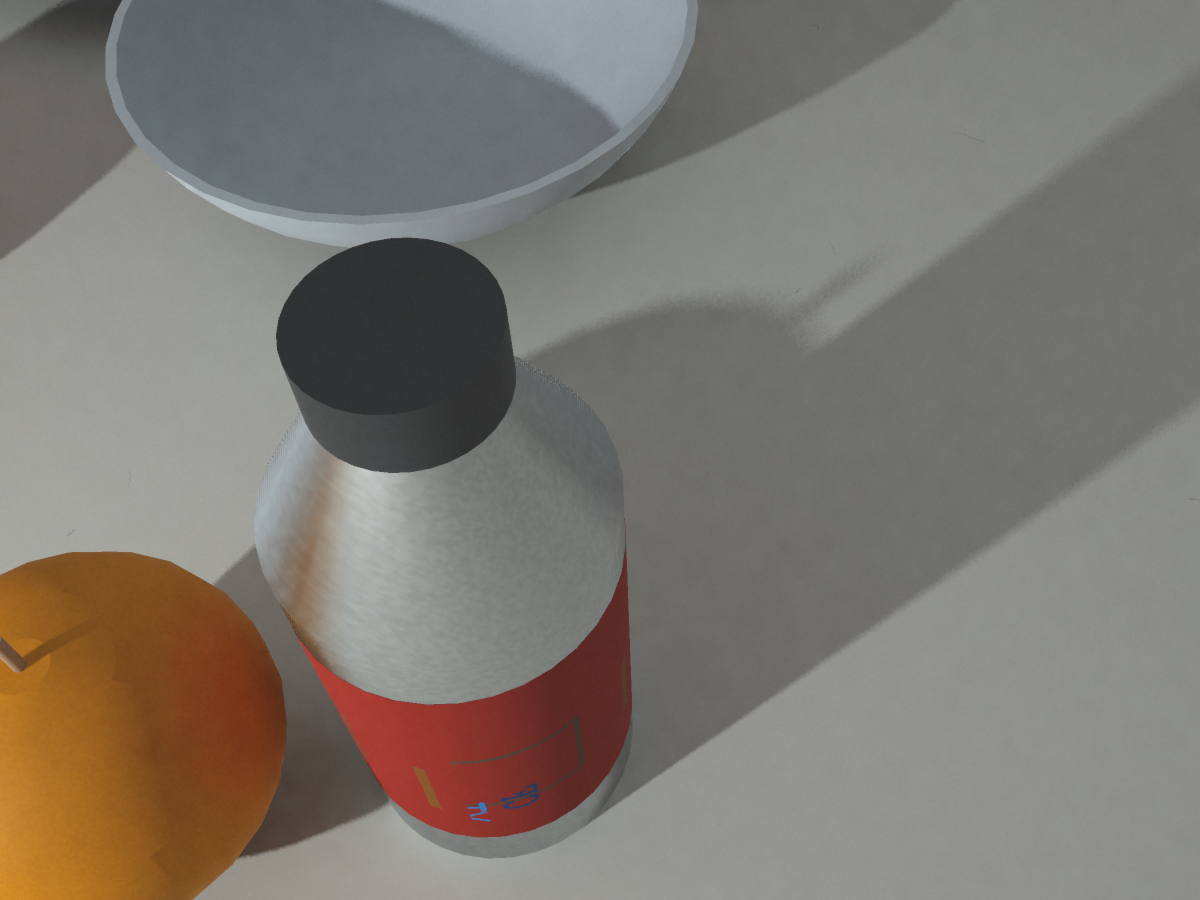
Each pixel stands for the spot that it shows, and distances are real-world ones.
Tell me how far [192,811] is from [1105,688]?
0.195 metres

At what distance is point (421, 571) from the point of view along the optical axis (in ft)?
0.559

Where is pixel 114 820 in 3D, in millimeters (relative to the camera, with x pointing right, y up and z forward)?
(-83, -63, 208)

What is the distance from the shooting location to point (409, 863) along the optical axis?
0.845 feet

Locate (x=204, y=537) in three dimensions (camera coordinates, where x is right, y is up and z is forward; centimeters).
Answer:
(-9.9, -2.2, 30.5)

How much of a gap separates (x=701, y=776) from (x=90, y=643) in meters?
0.128

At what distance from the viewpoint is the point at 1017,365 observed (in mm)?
326

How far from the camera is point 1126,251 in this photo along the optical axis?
0.347 metres

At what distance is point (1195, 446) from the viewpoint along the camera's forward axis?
309mm

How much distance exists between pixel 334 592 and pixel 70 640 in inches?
2.73

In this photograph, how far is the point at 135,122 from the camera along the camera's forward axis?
326 millimetres

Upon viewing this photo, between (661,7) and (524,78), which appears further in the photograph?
(524,78)

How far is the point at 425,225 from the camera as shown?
30.5 cm

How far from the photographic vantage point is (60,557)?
9.29 inches

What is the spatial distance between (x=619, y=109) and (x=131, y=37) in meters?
0.143

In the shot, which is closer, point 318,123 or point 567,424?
point 567,424

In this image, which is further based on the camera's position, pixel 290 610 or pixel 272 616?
pixel 272 616

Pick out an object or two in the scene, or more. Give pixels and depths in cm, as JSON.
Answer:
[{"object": "bottle", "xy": [450, 550], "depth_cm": 16.9}]
